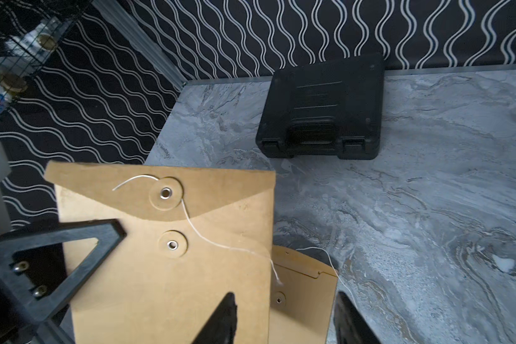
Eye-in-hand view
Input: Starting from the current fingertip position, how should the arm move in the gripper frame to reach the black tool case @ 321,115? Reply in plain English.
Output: About 63 mm right, 19 mm up and 345 mm forward.
